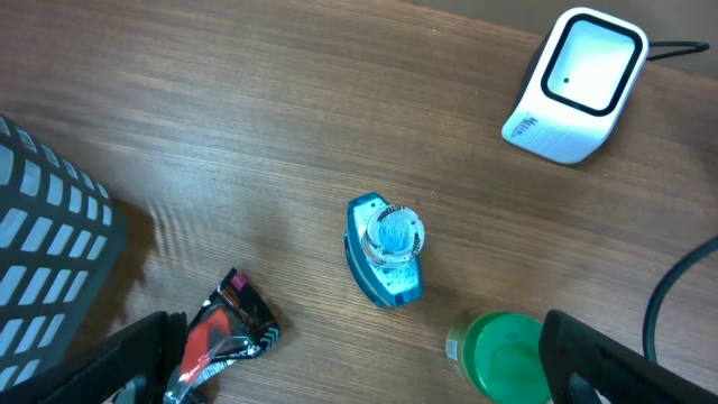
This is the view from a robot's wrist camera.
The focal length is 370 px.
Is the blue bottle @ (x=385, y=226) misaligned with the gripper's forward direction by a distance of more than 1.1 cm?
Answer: Yes
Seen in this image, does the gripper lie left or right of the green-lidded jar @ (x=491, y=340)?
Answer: Left
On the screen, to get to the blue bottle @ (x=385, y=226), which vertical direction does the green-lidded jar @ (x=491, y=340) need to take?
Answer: Up
